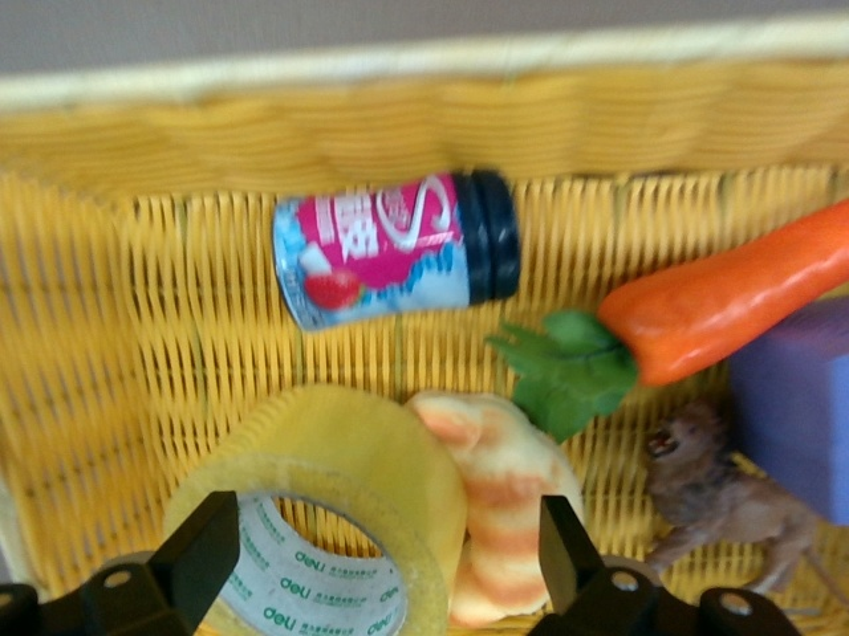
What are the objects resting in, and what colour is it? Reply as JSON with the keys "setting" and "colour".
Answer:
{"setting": "woven basket", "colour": "yellow"}
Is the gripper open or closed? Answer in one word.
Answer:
Open
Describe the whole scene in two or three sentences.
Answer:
A yellow woven basket holds a small pink and blue container with a dark lid, an orange carrot with green leaves, a roll of yellowish tape, a toy lion, a purple block and a pale, bread-like item with orange-brown stripes. Two black gripper fingers reach in from the bottom edge of the photo.
Looking at the fingertips, which is closer: the striped croissant toy located at [503, 510] or the brown toy located at [723, 510]? Reply in plain English.
Answer:
In the comparison of the striped croissant toy located at [503, 510] and the brown toy located at [723, 510], the gripper's nearest is the striped croissant toy.
